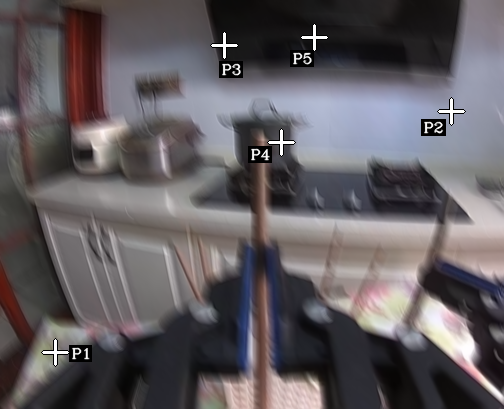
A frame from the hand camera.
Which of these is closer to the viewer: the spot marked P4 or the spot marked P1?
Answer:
The spot marked P1.
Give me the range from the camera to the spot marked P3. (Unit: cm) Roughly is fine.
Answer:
About 102 cm.
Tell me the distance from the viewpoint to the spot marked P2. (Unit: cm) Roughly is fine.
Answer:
About 102 cm.
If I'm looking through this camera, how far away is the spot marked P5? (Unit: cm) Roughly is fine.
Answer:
About 93 cm.
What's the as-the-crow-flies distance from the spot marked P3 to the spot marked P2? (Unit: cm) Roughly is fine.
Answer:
About 96 cm.
